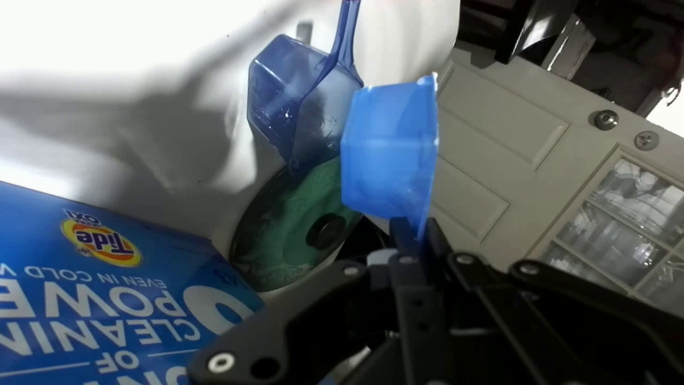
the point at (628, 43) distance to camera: 308.9 centimeters
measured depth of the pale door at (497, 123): 147.7 centimeters
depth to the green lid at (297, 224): 44.3 centimeters
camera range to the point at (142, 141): 26.9 centimeters
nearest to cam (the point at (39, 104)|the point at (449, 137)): the point at (39, 104)
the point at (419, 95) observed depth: 17.1 centimeters
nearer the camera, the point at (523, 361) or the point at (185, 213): the point at (523, 361)
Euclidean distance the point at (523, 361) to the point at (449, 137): 156.8 centimeters
